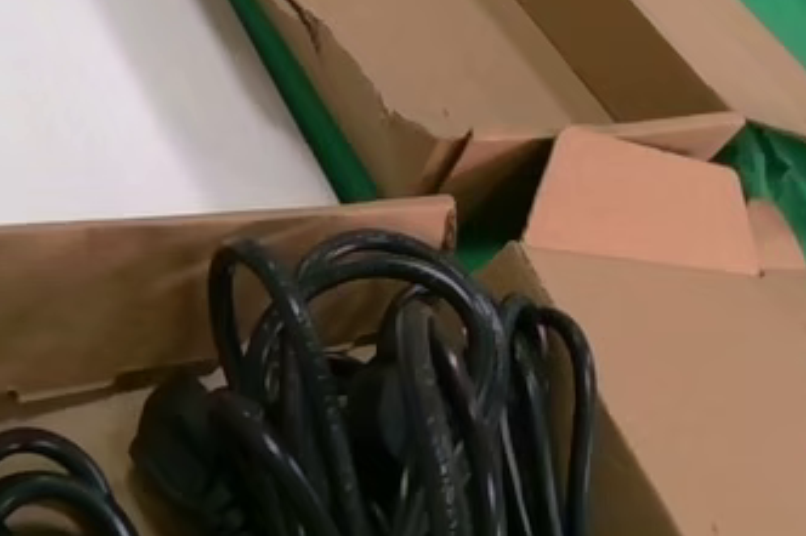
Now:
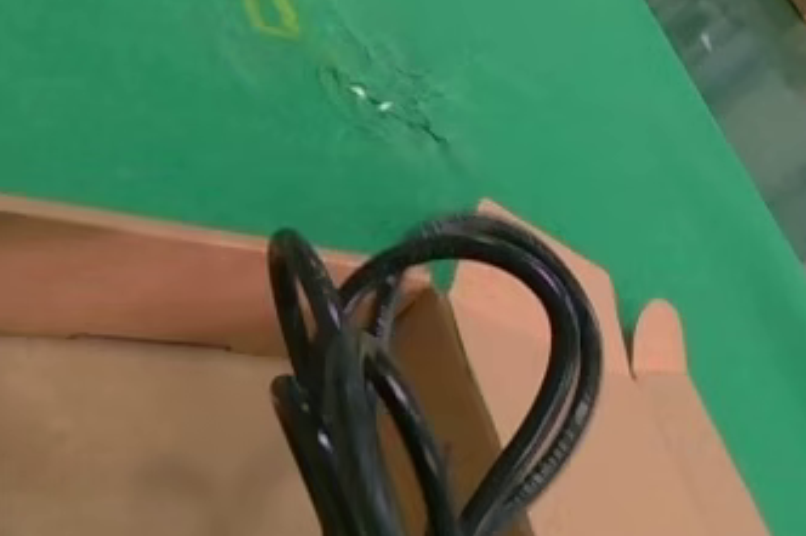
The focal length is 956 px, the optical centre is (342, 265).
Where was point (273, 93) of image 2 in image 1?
out of view
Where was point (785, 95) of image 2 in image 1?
out of view
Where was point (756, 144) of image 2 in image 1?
out of view
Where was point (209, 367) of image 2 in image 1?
out of view
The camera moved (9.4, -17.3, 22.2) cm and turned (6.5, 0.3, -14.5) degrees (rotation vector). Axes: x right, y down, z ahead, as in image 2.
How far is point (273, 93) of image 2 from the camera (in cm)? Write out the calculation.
In image 1: out of view, so can't triangulate
Depth by eye ≈ 45.0 cm
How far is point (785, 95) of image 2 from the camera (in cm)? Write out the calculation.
In image 1: out of view, so can't triangulate
Depth by eye ≈ 358.3 cm
